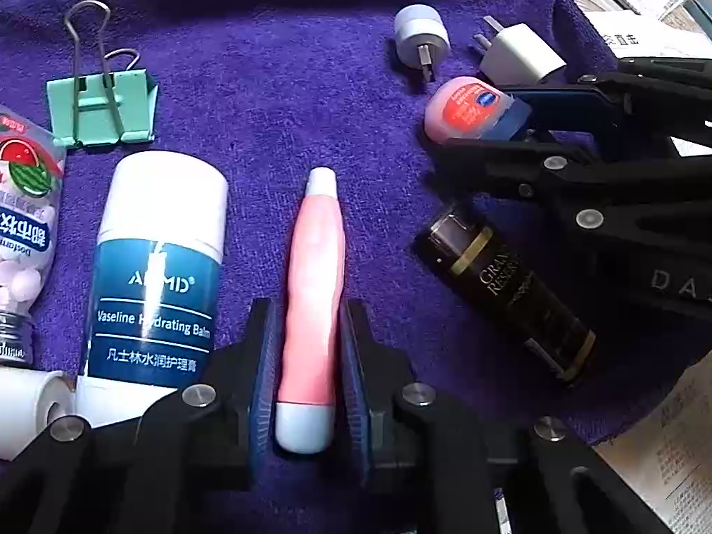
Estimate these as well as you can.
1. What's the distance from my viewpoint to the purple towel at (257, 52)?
Looks like 17.4 cm.
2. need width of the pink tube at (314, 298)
About 1.5 cm.
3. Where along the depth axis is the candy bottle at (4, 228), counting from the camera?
Somewhere near 10.2 cm.
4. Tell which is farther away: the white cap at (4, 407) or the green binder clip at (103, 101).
The green binder clip.
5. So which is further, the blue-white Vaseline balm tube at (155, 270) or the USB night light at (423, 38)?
The USB night light lies farther out.
